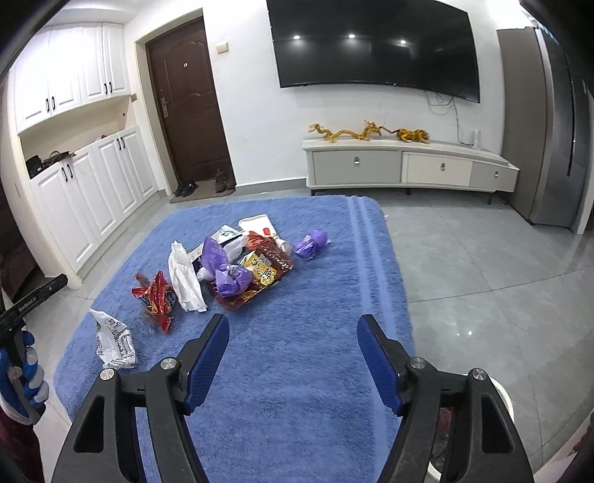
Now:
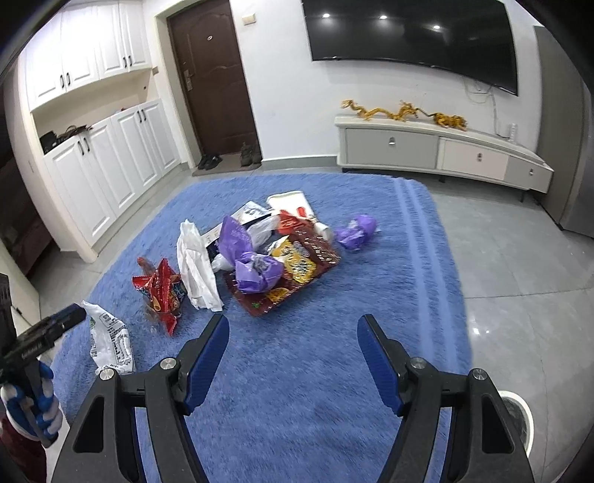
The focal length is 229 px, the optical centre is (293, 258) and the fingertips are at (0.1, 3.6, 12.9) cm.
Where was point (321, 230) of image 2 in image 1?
[280, 244]
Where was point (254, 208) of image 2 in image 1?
[228, 231]
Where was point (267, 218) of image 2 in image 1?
[238, 238]
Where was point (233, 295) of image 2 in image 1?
[214, 299]
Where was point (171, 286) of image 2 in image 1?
[165, 294]
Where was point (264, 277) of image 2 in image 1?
[237, 281]
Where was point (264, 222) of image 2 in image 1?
[237, 241]
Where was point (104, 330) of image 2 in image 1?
[109, 333]
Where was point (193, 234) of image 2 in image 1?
[182, 252]
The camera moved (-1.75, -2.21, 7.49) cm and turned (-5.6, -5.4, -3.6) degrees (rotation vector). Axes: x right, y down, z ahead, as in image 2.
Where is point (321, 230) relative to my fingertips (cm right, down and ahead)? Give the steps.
Same point in image 1: (280, 244)
Lens distortion: small
Corrected for the turn = (280, 244) rotated by (5.6, 5.4, 3.6) degrees = (303, 221)
Parallax in x = 303 − 321 = -18 px
Pixels from centre = 303 − 293 = 10 px
Depth = (focal length × move right − pixels from centre × move ahead) ÷ parallax = (229 × (-1.75) − 10 × 7.49) ÷ (-18) = (-400.75 − 74.9) ÷ (-18) = -475.65 ÷ (-18) = 26.4 cm
Right of the camera = (x − centre x) × depth ÷ focal length = (321 − 293) × 26.4 ÷ 229 = 3.2 cm
Down from the camera = (y − centre y) × depth ÷ focal length = (230 − 258) × 26.4 ÷ 229 = -3.2 cm
From the fingertips = (right, down, depth) − fingertips = (3.2, -3.2, 26.4) − (0.1, 3.6, 12.9) = (3.1, -6.8, 13.5) cm
Would closing now pinch that exact spot? no
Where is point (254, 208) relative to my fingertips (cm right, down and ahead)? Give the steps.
Same point in image 1: (228, 231)
Lens distortion: small
Corrected for the turn = (228, 231) rotated by (5.6, 5.4, 3.6) degrees = (252, 205)
Parallax in y = 205 − 208 = -3 px, too small to triangulate
Depth ≈ 33.3 cm
Right of the camera ≈ -5.8 cm
Down from the camera ≈ -7.4 cm
From the fingertips = (right, down, depth) − fingertips = (-5.8, -7.4, 33.3) − (0.1, 3.6, 12.9) = (-5.9, -11.0, 20.4) cm
Would closing now pinch that exact spot? no
